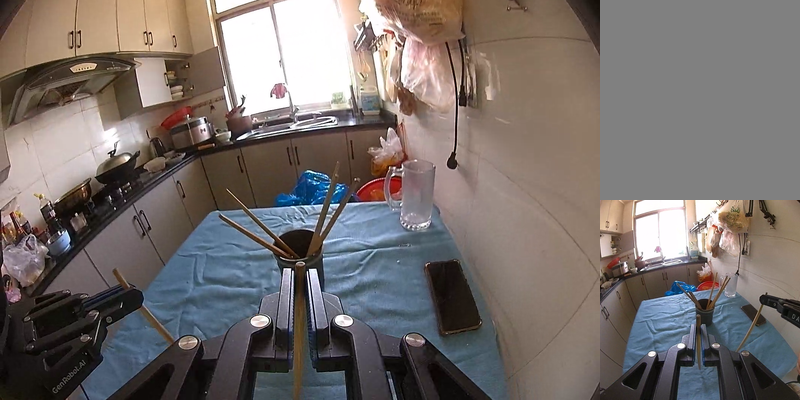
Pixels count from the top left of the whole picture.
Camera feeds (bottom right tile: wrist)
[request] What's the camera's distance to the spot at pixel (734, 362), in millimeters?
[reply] ~62 mm
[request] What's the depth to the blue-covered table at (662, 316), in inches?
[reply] ~18.4 in
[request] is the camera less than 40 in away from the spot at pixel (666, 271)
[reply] nope
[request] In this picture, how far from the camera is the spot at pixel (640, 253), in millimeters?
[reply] ~1562 mm
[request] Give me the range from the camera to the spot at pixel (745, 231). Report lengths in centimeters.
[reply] ~48.5 cm
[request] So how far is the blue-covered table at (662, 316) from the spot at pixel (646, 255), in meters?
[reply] ~1.840 m
